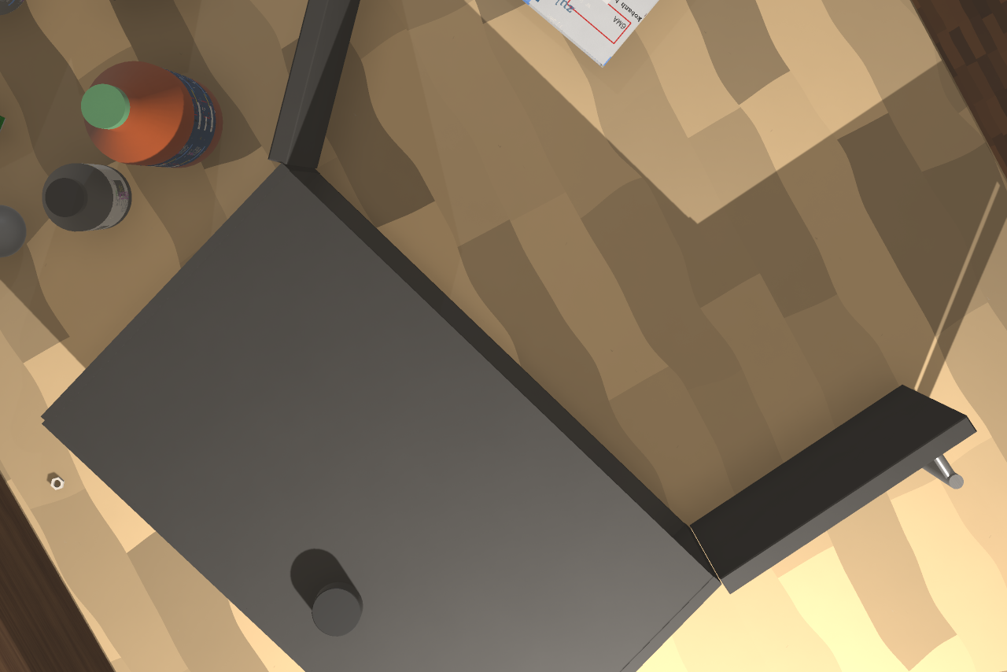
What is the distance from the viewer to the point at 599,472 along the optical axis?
4.626ft

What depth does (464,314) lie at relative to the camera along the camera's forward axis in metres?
1.626

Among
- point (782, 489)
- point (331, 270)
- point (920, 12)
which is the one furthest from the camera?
point (920, 12)

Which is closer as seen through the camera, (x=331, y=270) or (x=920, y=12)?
(x=331, y=270)

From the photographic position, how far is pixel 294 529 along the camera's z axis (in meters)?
1.413

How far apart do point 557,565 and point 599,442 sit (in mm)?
236

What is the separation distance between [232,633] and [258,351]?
1.153ft

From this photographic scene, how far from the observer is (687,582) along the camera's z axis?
4.645 ft

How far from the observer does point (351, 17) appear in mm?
1576

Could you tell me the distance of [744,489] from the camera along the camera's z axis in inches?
64.49

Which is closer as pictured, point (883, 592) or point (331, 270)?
point (331, 270)

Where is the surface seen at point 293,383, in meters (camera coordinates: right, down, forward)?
(-0.151, 0.034, 1.405)

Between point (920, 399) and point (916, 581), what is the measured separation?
0.190 metres

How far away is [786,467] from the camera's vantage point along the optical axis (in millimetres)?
1620

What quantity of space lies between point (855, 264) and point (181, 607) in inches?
25.03

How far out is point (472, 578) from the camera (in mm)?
1416

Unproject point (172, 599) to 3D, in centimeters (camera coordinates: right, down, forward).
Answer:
(-27.9, 22.2, 165.2)
